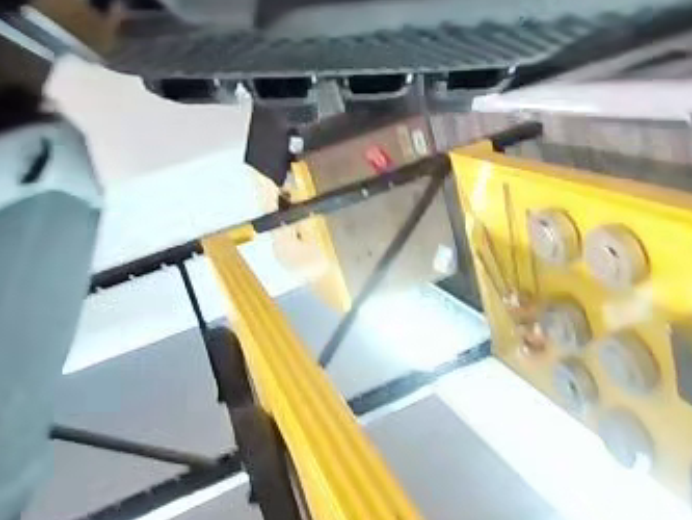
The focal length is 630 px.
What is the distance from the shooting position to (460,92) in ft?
0.349

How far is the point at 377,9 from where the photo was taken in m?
0.063

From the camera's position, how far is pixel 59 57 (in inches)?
2.58

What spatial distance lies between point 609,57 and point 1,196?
9.0 centimetres

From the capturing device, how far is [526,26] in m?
0.067

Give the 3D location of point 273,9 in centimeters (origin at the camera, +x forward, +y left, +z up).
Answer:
(6.2, 0.7, 2.5)

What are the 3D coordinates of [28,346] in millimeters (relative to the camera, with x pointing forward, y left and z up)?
(74, 39, -11)

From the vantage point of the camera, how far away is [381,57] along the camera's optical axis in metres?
0.076

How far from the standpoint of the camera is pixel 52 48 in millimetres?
63

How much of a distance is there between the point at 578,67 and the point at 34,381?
3.58 inches

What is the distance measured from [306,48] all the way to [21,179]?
3.5cm

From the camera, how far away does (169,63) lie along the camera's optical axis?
0.073 meters

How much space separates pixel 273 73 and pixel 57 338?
46 mm

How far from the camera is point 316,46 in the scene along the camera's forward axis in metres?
0.071

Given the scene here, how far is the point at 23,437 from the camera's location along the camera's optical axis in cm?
7.9

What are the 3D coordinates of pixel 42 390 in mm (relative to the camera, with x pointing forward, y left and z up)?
(81, 41, -18)
